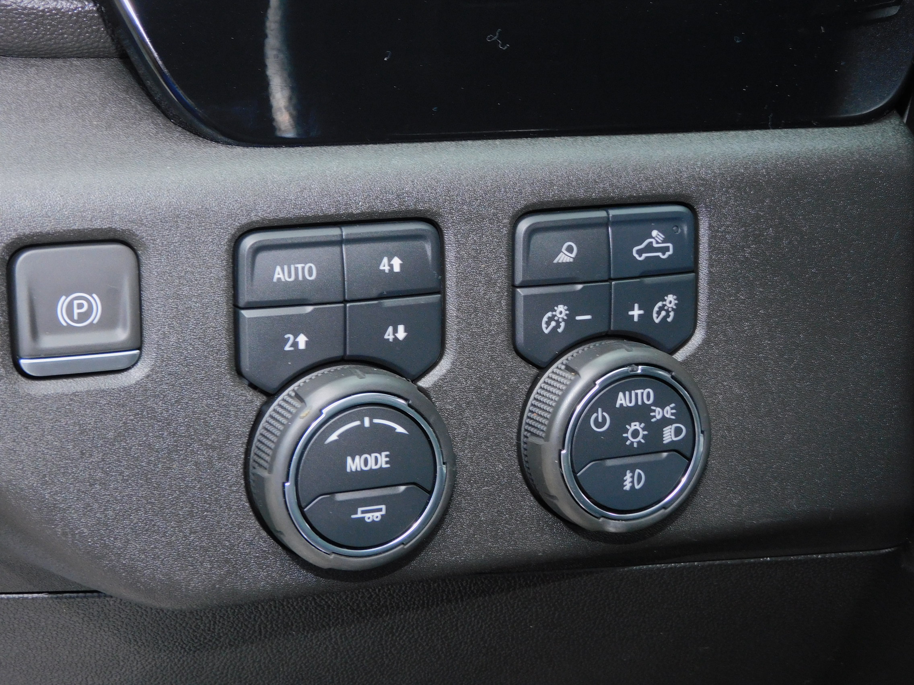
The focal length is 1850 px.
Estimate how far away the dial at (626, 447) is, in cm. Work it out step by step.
Edge pixels: (614, 339), (614, 532)
Actual span ≈ 4.6 cm
Span in pixels = 532 - 339 = 193 px
Depth = focal length · actual span / span in pixels = 1850 · 4.6 / 193 = 44.1 cm
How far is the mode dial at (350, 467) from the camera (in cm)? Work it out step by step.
Edge pixels: (247, 467), (453, 467)
Actual span ≈ 4.6 cm
Span in pixels = 453 - 247 = 206 px
Depth = focal length · actual span / span in pixels = 1850 · 4.6 / 206 = 41.3 cm
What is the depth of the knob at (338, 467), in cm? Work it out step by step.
Edge pixels: (247, 467), (453, 467)
Actual span ≈ 4.6 cm
Span in pixels = 453 - 247 = 206 px
Depth = focal length · actual span / span in pixels = 1850 · 4.6 / 206 = 41.3 cm
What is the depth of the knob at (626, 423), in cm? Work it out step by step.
Edge pixels: (615, 339), (615, 533)
Actual span ≈ 4.6 cm
Span in pixels = 533 - 339 = 194 px
Depth = focal length · actual span / span in pixels = 1850 · 4.6 / 194 = 43.9 cm
